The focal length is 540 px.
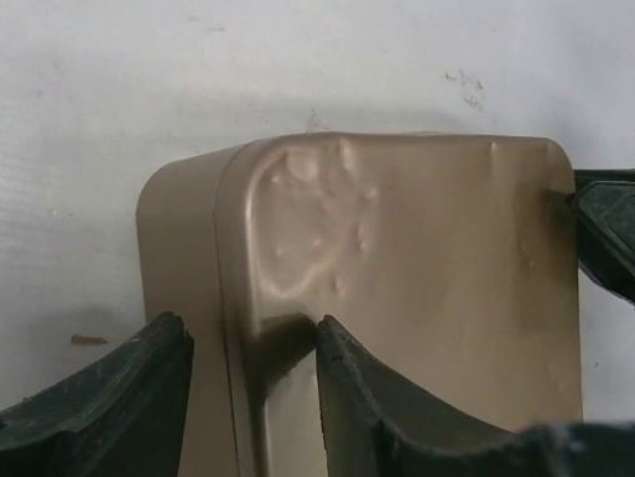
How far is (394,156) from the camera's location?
6.70 inches

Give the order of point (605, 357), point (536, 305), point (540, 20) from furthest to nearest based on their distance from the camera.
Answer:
point (605, 357), point (540, 20), point (536, 305)

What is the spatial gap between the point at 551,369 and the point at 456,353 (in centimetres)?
7.3

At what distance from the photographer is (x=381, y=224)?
166mm

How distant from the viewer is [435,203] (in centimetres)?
18.4

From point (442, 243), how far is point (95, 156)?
4.71 inches

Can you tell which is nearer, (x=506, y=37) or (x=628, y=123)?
(x=506, y=37)

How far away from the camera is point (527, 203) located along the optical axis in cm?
22.5

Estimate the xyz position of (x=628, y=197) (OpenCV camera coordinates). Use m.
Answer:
(0.119, -0.015, 0.219)

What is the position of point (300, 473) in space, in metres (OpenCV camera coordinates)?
(-0.005, 0.065, 0.145)

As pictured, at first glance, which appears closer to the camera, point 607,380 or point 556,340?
point 556,340

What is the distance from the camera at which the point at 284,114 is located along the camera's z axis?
22.5 centimetres

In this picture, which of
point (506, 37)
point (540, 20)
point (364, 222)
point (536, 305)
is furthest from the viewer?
point (540, 20)

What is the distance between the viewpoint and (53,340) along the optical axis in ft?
0.533

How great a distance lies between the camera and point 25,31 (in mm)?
157

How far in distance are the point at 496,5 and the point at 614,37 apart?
0.167 meters

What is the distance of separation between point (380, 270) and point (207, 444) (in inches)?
2.88

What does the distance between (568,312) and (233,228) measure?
17.9cm

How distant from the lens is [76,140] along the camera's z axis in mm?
168

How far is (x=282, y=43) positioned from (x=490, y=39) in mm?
158

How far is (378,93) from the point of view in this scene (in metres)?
0.263

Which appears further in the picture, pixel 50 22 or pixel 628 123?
pixel 628 123

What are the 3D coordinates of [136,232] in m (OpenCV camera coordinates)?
(-0.063, -0.002, 0.181)
